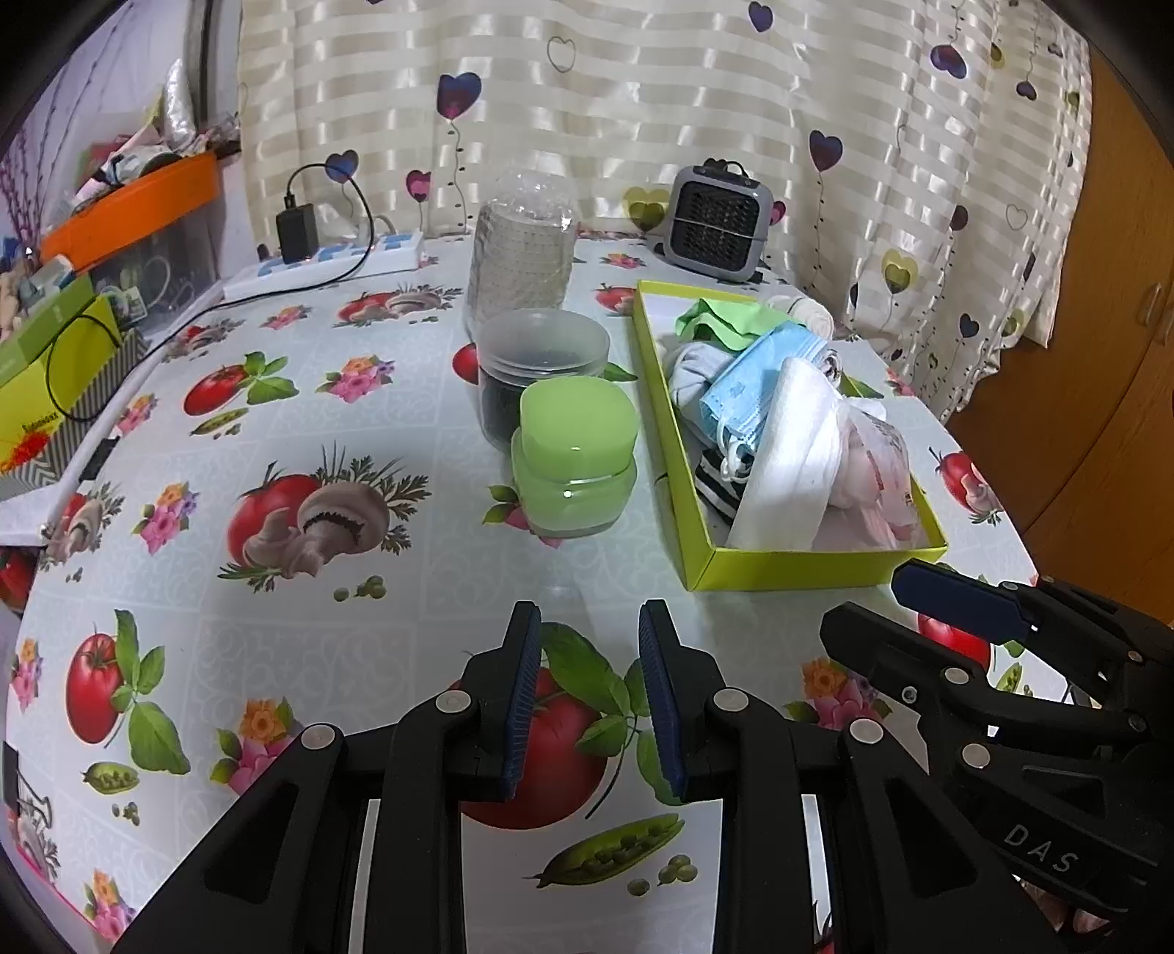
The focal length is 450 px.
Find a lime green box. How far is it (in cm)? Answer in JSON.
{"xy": [711, 568], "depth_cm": 18.7}
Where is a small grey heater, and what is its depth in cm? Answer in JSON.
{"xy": [719, 210], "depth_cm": 42.5}
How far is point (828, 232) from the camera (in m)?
0.516
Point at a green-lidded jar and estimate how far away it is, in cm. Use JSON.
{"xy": [572, 445], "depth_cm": 17.2}
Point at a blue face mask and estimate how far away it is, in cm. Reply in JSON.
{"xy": [735, 405], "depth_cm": 20.8}
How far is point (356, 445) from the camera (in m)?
0.244
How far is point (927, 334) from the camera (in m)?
0.729
